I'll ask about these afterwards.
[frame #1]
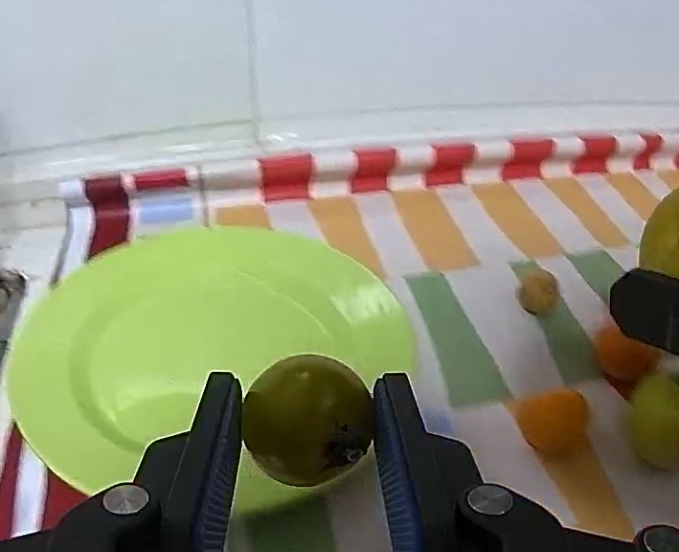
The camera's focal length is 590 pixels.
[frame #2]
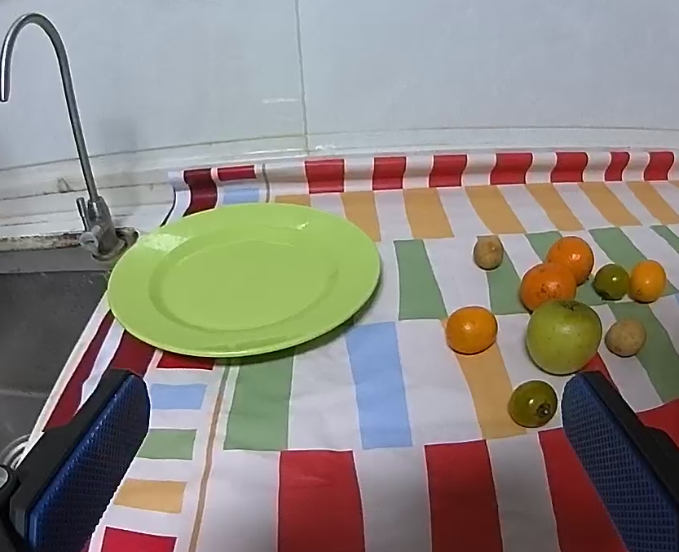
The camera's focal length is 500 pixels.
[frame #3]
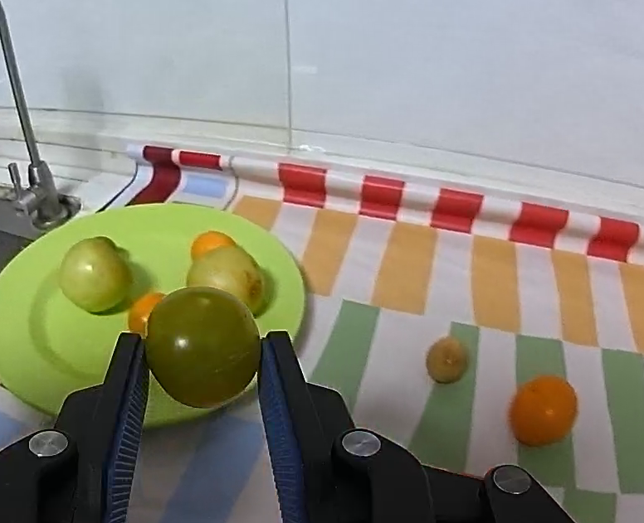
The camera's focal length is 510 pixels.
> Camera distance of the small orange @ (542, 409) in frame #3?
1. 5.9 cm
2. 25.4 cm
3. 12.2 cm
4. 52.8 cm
2
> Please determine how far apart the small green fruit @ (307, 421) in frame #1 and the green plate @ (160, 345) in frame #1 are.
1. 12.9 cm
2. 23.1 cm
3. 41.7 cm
2
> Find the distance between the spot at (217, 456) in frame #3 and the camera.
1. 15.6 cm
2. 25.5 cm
2
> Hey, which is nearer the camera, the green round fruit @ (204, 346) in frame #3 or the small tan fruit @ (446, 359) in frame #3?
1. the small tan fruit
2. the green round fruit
2
